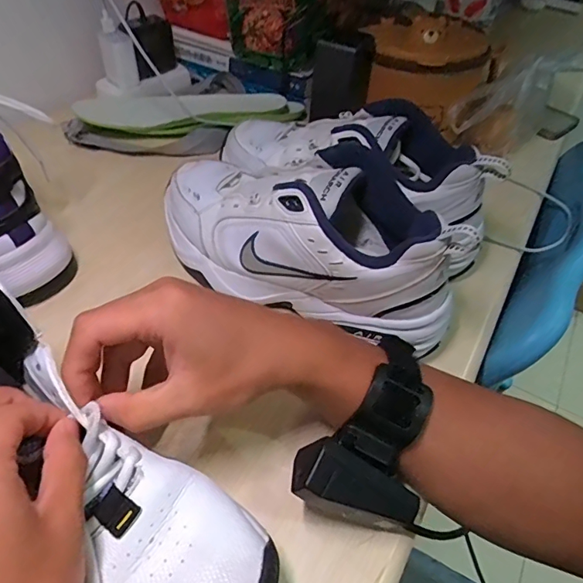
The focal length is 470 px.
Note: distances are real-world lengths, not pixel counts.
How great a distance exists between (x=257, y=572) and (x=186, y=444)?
112 millimetres

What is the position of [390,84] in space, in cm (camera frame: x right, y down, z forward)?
(11.3, -23.5, 53.3)

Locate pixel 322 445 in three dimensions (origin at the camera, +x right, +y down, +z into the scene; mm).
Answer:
(17, 87, 263)

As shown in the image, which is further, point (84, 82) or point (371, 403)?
point (84, 82)

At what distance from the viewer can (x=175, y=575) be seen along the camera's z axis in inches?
8.54

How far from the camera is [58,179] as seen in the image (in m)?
0.497

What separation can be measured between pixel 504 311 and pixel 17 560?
400mm

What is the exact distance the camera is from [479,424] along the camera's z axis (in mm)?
274

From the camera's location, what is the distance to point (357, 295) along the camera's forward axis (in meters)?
0.331

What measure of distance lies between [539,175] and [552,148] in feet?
0.164

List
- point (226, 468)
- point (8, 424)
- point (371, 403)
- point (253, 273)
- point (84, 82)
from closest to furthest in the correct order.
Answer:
1. point (8, 424)
2. point (371, 403)
3. point (226, 468)
4. point (253, 273)
5. point (84, 82)

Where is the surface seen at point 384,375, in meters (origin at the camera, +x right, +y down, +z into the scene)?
(0.054, 0.048, 0.269)

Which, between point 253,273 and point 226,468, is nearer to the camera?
point 226,468

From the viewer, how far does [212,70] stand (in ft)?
2.249

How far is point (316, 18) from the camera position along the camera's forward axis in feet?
1.991

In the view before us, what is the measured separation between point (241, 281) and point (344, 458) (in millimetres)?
174

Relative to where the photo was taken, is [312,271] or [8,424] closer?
[8,424]

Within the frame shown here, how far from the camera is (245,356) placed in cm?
24.6

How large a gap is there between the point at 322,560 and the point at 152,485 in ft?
0.374

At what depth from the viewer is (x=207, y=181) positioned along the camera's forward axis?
41.3cm

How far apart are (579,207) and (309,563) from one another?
0.445 meters

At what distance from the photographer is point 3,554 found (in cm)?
16.7

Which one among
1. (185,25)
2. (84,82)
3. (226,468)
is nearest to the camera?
(226,468)
